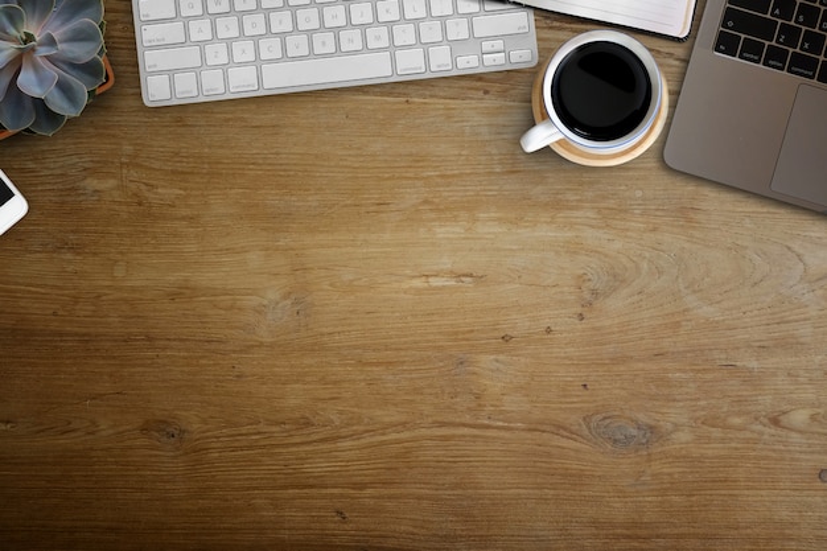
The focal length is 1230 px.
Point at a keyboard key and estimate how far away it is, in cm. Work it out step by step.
Location: (326, 70)
Edge pixels: (262, 77), (390, 64)
Span in pixels = √((390 - 262)² + (77 - 64)²) = 129 px
Actual span ≈ 9.3 cm
Depth = focal length × actual span / span in pixels = 1230 × 9.3 / 129 = 88.7 cm
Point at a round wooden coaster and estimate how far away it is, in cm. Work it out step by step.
Location: (599, 157)
Edge pixels: (534, 120), (655, 139)
Span in pixels = √((655 - 534)² + (139 - 120)²) = 122 px
Actual span ≈ 8.7 cm
Depth = focal length × actual span / span in pixels = 1230 × 8.7 / 122 = 87.7 cm
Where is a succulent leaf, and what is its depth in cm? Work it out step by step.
Location: (66, 95)
Edge pixels: (64, 114), (69, 75)
Span in pixels = √((69 - 64)² + (114 - 75)²) = 39 px
Actual span ≈ 2.6 cm
Depth = focal length × actual span / span in pixels = 1230 × 2.6 / 39 = 82.0 cm
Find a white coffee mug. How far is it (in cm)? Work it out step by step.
Location: (597, 94)
Edge pixels: (526, 151), (650, 53)
Span in pixels = √((650 - 526)² + (151 - 53)²) = 158 px
Actual span ≈ 10.8 cm
Depth = focal length × actual span / span in pixels = 1230 × 10.8 / 158 = 84.1 cm
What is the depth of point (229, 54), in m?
0.884
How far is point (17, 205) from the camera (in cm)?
88.2
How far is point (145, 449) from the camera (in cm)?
89.3
